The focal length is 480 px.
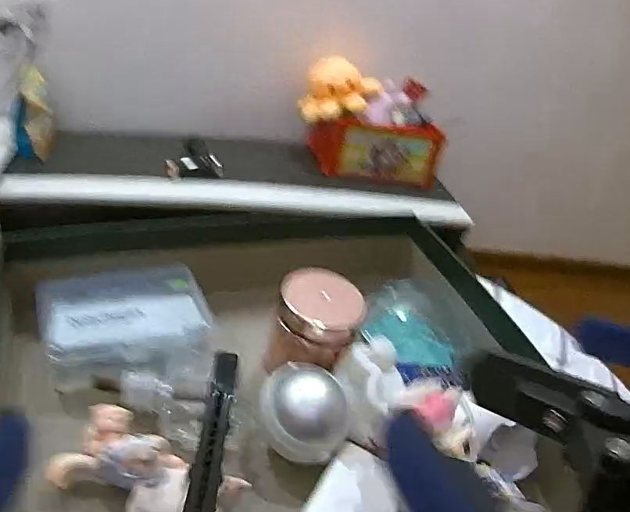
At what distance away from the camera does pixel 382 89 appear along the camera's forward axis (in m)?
1.194

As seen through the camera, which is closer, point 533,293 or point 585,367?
point 585,367

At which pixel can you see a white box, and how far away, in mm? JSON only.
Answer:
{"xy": [345, 511], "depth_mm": 184}

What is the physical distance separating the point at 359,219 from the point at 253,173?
863mm

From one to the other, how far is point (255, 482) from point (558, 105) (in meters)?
1.737

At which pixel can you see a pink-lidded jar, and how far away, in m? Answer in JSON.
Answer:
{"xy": [313, 316], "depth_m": 0.235}

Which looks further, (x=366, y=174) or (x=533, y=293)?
(x=533, y=293)

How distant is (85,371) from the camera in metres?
0.207

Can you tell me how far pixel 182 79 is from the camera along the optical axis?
120.2 cm

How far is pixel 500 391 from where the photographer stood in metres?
0.138

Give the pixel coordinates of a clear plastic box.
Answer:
(123, 320)

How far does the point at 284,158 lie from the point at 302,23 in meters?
0.378

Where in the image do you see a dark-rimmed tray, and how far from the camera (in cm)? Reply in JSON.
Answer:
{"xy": [198, 227], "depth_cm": 28.0}

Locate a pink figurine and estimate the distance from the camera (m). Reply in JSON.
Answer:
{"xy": [147, 481], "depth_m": 0.158}

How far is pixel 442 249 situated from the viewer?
0.321 metres

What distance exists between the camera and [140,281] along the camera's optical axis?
0.256 m

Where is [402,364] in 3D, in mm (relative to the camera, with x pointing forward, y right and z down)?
(273, 53, 62)

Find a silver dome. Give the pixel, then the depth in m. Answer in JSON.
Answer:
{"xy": [303, 409], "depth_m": 0.206}

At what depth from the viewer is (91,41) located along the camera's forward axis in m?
1.071

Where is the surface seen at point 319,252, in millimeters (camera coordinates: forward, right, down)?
(327, 3, -3)

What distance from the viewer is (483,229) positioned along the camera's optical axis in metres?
1.762

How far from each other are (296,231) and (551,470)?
8.53 inches

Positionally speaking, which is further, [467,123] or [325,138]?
[467,123]
